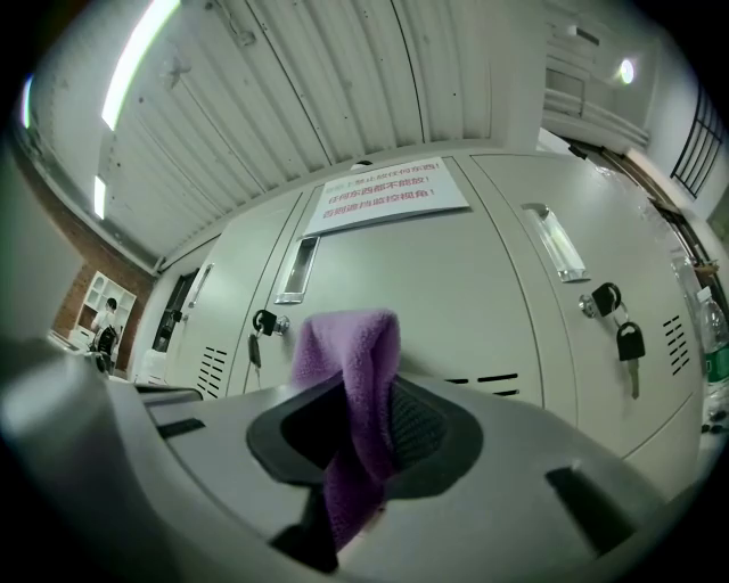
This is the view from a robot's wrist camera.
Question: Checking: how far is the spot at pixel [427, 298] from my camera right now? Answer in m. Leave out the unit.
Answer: 0.137

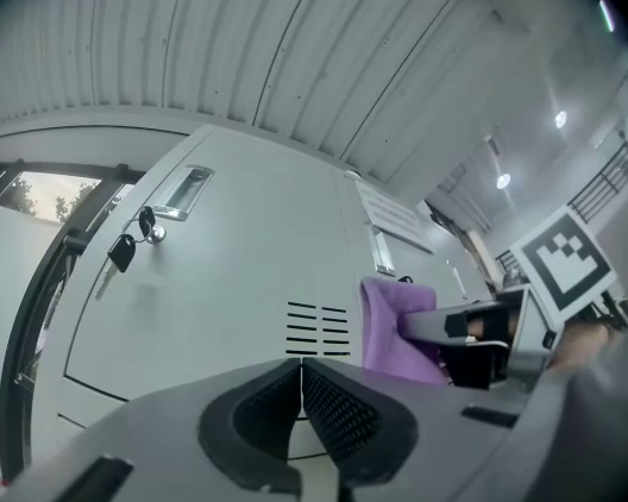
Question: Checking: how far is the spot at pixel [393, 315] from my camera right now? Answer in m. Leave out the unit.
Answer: 0.179

